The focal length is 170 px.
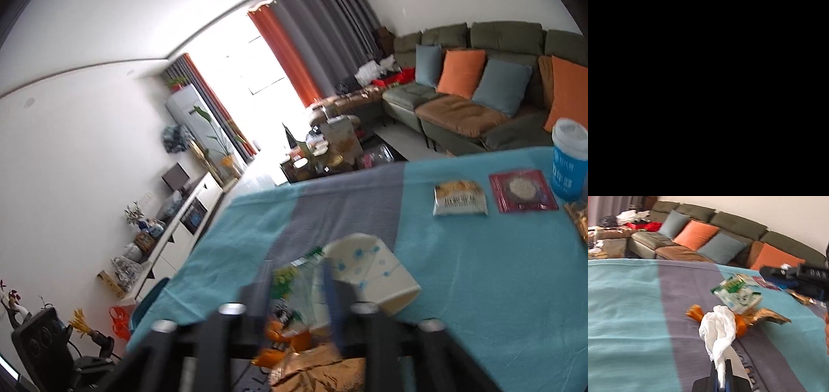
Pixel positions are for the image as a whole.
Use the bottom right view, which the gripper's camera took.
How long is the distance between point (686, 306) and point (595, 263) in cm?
24.3

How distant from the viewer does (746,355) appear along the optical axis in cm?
20.8

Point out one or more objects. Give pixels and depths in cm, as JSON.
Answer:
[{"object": "white tissue", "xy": [717, 329], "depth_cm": 13.4}]

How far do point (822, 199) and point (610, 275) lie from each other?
6.929ft

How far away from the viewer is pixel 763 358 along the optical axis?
212 mm

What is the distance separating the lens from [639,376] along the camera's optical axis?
137mm

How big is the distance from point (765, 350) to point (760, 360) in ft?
0.09

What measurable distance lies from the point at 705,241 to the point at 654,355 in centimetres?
188.4

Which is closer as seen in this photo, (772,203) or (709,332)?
(709,332)

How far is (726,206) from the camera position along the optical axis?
2.12 m

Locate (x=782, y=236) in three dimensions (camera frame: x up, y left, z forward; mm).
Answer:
(678, -813, 1682)

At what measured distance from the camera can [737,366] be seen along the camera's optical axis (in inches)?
4.26

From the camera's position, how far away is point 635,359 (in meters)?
0.15

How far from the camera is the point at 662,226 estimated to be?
2.27 meters

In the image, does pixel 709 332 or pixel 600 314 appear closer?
pixel 709 332

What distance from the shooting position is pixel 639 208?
118.32 inches

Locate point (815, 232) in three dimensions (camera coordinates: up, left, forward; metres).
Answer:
(0.761, -1.178, 1.513)

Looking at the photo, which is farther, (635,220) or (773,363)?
(635,220)
